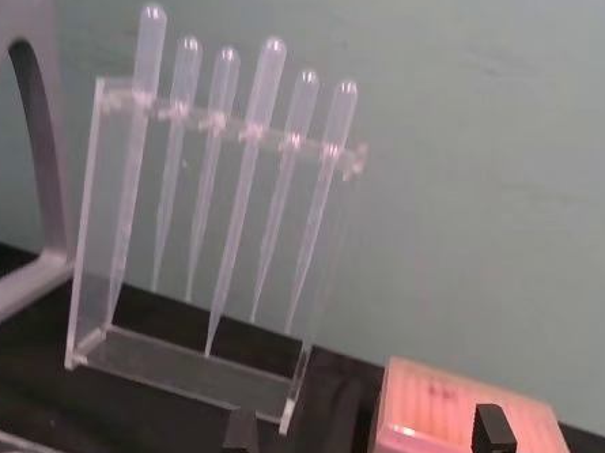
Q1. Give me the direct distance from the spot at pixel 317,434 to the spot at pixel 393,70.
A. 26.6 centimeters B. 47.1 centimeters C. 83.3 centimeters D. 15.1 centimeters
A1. B

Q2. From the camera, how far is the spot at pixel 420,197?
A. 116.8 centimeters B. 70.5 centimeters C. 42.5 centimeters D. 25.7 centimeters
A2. B

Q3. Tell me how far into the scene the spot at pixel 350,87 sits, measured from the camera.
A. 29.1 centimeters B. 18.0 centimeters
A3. A

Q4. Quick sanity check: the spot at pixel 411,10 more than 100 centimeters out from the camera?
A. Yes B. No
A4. B

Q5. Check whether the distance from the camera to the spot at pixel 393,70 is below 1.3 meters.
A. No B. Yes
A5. B

